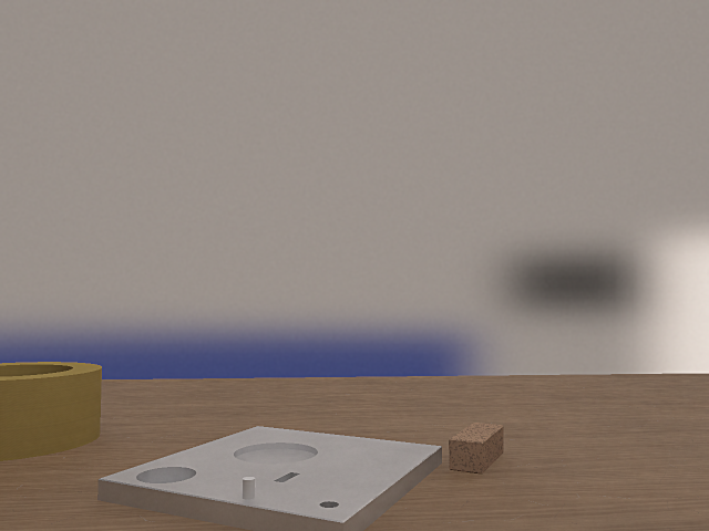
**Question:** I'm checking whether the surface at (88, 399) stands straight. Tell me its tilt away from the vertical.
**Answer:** 0 degrees.

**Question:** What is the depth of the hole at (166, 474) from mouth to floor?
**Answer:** 0.007 metres.

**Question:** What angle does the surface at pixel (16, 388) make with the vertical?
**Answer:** 0 degrees.

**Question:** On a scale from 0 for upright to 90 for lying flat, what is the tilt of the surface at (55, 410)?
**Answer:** 0 degrees.

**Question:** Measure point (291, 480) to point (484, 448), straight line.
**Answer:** 0.117 metres.

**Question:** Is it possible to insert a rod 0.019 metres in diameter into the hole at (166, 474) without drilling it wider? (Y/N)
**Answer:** Y.

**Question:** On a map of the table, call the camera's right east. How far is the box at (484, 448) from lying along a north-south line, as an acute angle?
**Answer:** 26 degrees.

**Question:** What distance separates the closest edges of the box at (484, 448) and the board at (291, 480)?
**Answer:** 0.008 metres.

